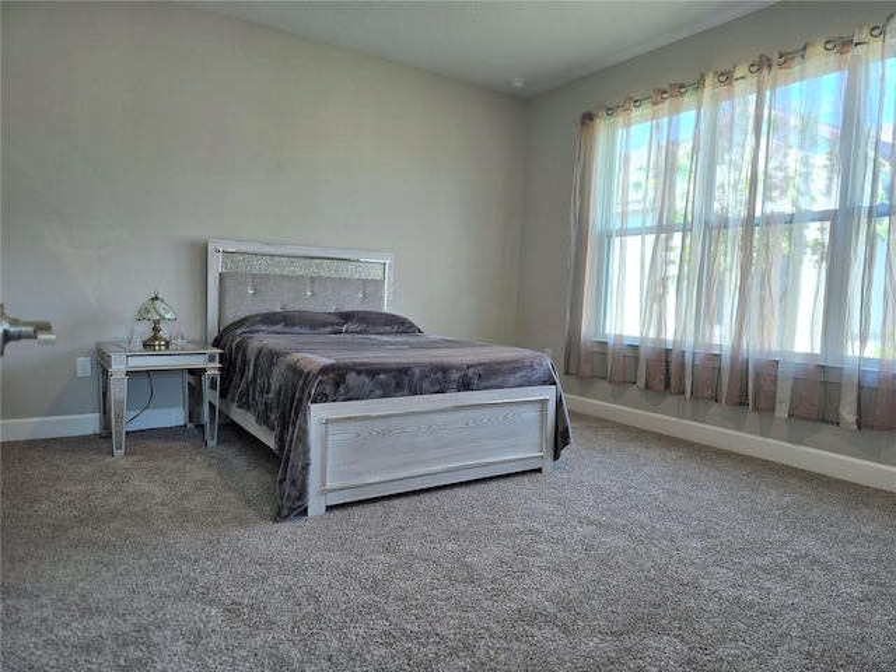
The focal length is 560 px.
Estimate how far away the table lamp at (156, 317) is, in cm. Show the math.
Opposite edges: (155, 290), (155, 350)
True size ≈ 33.3 cm
Apparent size = 350 − 290 = 60 px
Depth = focal length × true size / apparent size = 560 × 33.3 / 60 = 310.8 cm
